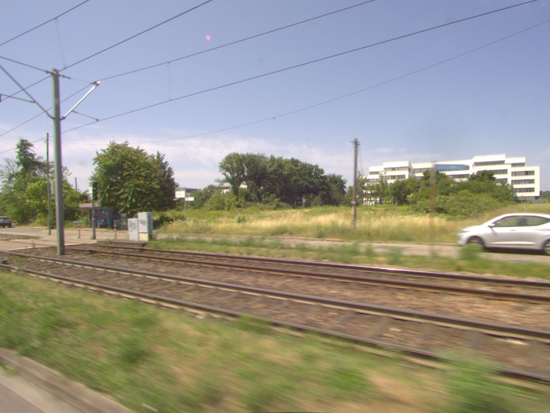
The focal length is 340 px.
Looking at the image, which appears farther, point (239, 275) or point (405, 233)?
point (405, 233)

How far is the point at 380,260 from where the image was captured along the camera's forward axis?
1029cm

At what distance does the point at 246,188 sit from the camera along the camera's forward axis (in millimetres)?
74938

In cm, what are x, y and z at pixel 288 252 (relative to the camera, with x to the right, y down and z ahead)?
(52, 162, 1245)

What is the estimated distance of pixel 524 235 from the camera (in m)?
11.9

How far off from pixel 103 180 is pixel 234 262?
25276 mm

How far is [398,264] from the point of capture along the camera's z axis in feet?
32.1

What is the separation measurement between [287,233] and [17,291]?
16.0m

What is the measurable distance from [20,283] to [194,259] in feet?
19.6

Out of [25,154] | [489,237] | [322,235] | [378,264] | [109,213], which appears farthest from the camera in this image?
[25,154]

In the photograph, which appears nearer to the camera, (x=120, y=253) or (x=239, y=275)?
(x=239, y=275)

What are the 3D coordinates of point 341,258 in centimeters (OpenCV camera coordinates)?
(215, 159, 1070)

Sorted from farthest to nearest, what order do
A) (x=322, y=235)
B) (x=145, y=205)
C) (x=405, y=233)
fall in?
(x=145, y=205) > (x=322, y=235) > (x=405, y=233)

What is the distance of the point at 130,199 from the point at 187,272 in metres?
24.3

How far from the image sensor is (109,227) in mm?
33076

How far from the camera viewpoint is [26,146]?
74.3 metres

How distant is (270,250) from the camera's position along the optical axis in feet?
42.1

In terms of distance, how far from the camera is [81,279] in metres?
8.35

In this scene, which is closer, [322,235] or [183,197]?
[322,235]

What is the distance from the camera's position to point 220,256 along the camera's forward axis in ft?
41.3

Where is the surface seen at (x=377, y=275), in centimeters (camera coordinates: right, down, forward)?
(271, 176, 878)

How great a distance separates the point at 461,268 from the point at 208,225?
20133 millimetres

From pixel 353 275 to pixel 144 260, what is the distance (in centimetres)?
774
